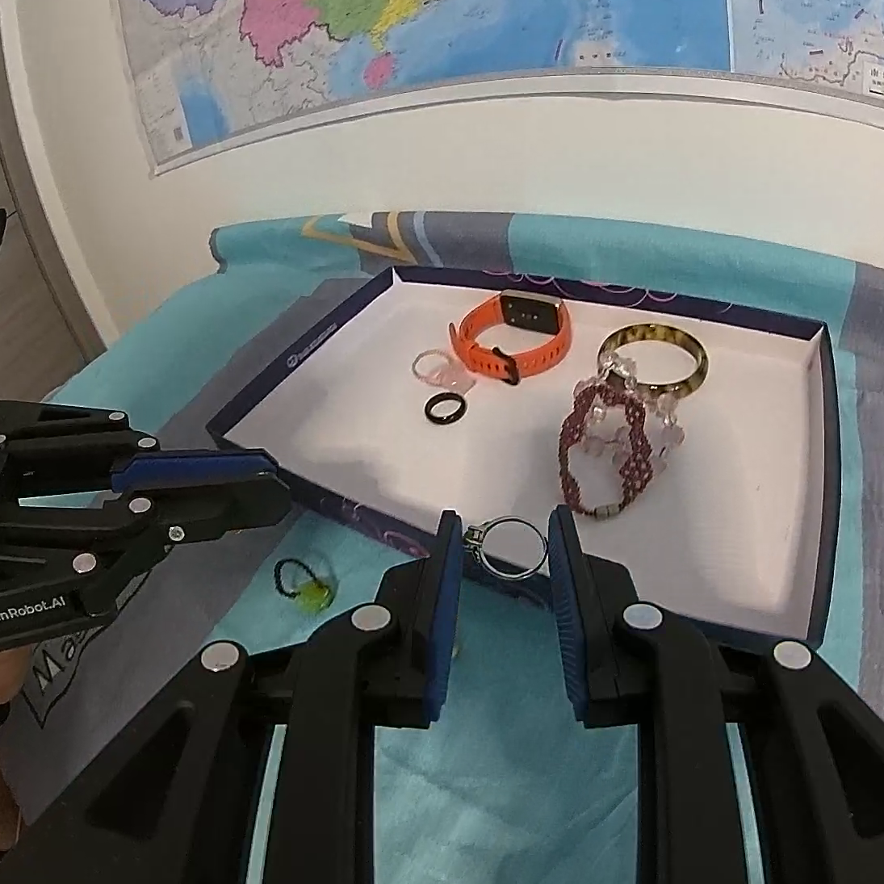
Prompt: From this photo, how wide is the orange watch? Use a full sentence.
Response: For the orange watch, the width is 69 millimeters.

Prompt: Which one is farther, camera-wise: the map or the orange watch? Use a full sentence.
Response: Between the orange watch and the map, the one that lies farther from the camera is the map.

Prompt: Say how far the map at pixel (231, 18) is from the orange watch at pixel (522, 310). Use a full sentence.
Response: The real-world distance between the map at pixel (231, 18) and the orange watch at pixel (522, 310) is approximately 465 millimeters.

